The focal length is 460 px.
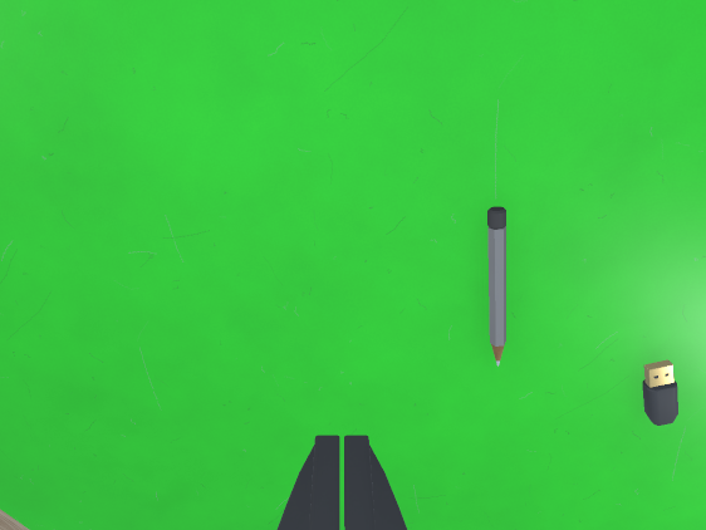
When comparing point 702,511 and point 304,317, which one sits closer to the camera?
point 304,317

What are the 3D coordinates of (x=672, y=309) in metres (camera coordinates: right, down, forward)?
(0.159, 0.022, 0.234)

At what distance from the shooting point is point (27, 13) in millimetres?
178

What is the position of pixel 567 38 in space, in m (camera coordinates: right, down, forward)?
(0.084, -0.090, 0.182)

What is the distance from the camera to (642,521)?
0.984 feet

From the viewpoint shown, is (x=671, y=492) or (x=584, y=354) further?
(x=671, y=492)

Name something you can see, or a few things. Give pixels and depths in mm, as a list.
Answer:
- pencil (498, 279): 219 mm
- plug (660, 393): 244 mm

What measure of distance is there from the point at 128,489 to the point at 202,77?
0.844 ft

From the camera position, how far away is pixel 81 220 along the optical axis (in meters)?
0.215

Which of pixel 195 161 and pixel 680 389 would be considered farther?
pixel 680 389

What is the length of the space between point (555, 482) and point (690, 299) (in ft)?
0.441

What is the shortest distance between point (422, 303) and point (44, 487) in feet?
0.887

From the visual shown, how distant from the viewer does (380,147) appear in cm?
20.0

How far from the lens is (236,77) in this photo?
18.8cm

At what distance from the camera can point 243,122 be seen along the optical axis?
0.196 meters

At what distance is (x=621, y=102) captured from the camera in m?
0.192

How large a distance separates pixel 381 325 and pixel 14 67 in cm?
20.1

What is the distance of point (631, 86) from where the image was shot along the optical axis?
0.190 metres
